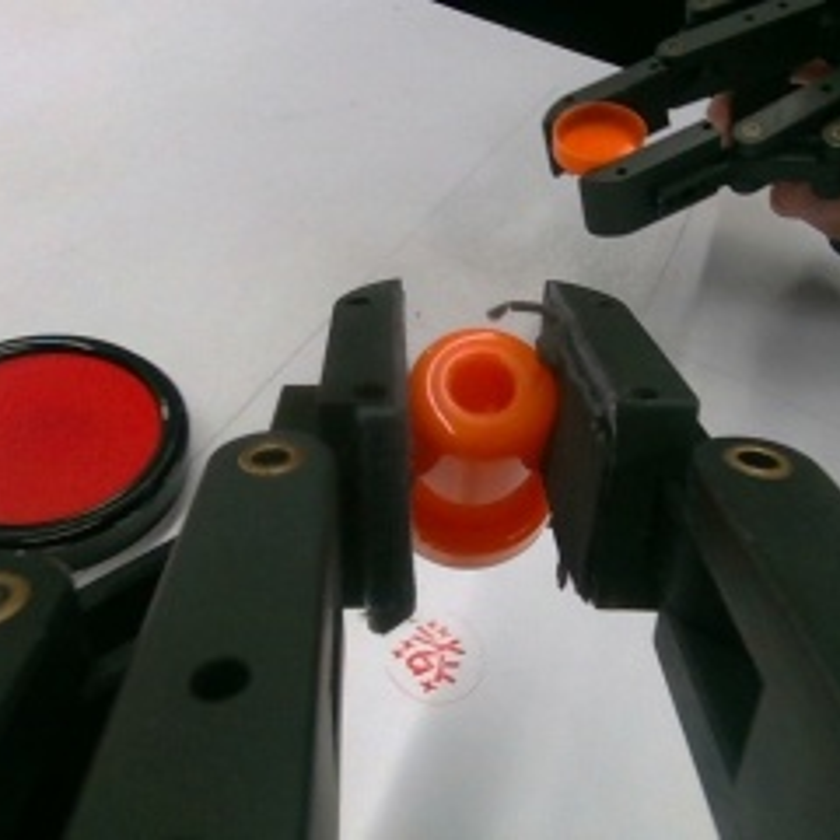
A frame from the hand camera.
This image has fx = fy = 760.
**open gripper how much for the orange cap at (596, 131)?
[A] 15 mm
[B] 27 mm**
[B]

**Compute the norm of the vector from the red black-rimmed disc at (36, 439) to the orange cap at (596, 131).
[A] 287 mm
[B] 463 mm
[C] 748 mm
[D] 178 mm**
[D]

